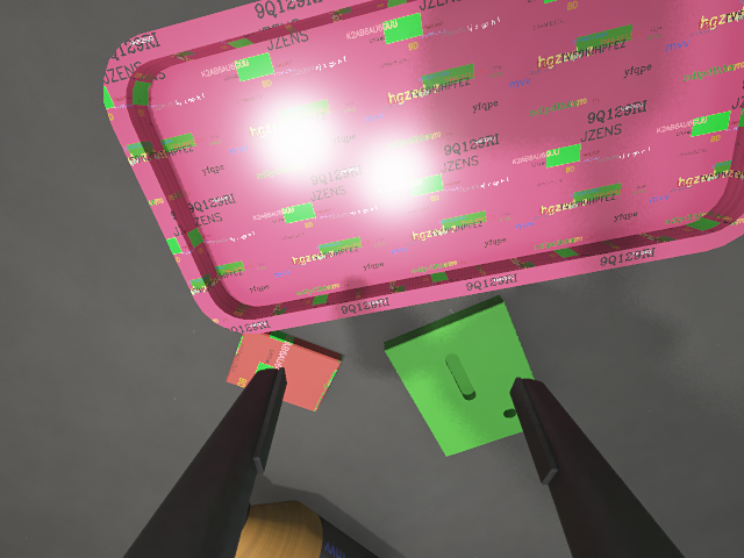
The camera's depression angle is 66 degrees.
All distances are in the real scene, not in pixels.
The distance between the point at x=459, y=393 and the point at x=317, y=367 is 0.082 m.
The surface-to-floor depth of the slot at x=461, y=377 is 0.005 m.
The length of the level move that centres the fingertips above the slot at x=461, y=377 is 0.074 m.
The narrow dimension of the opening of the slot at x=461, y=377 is 0.007 m.
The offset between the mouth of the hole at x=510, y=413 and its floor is 0.006 m.
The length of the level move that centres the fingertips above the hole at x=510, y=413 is 0.114 m.
